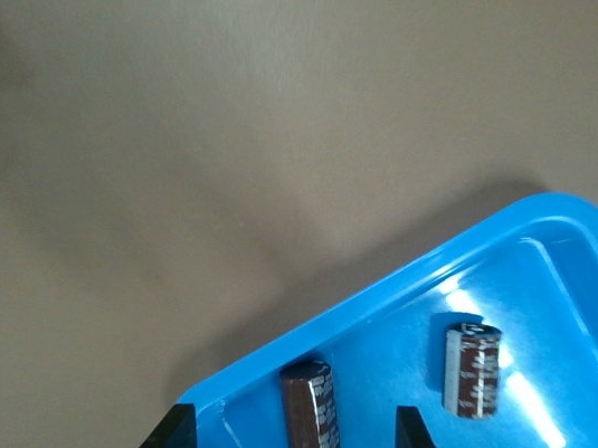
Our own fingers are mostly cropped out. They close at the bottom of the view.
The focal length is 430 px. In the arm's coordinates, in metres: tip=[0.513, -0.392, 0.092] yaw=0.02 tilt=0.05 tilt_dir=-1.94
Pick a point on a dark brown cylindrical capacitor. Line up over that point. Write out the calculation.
Dark brown cylindrical capacitor: at (307, 382)
Spot straight below the gripper: (304, 375)
Offset right in the picture ≈ 0.002 m
Offset up in the picture ≈ -0.004 m
Picture right, in the arm's axes = (cos(yaw), sin(yaw)) = (cos(0.02), sin(0.02)) = (1.000, 0.020)
Picture up, in the arm's axes = (-sin(yaw), cos(yaw)) = (-0.020, 1.000)
Move = offset right * picture right + offset up * picture up = 0.002 * (1.000, 0.020) + (-0.004) * (-0.020, 1.000) = (0.002, -0.004) m
Goal = tip + move = (0.513, -0.392) + (0.002, -0.004) = (0.515, -0.396) m
Distance to move = sqrt(0.002^2 + (-0.004)^2) = 0.004 m
Already lined up (within 0.02 m)? 0.004 < 0.02, so yes
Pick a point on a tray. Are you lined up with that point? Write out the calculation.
Tray: at (585, 418)
Spot straight below the gripper: (304, 375)
Offset right in the picture ≈ 0.164 m
Offset up in the picture ≈ -0.039 m
Picture right, in the arm's axes = (cos(yaw), sin(yaw)) = (cos(0.02), sin(0.02)) = (1.000, 0.020)
Picture up, in the arm's axes = (-sin(yaw), cos(yaw)) = (-0.020, 1.000)
Move = offset right * picture right + offset up * picture up = 0.164 * (1.000, 0.020) + (-0.039) * (-0.020, 1.000) = (0.165, -0.036) m
Goal = tip + move = (0.513, -0.392) + (0.165, -0.036) = (0.678, -0.428) m
Distance to move = sqrt(0.165^2 + (-0.036)^2) = 0.169 m
Lined up (within 0.02 m)? 0.169 >= 0.02, so no
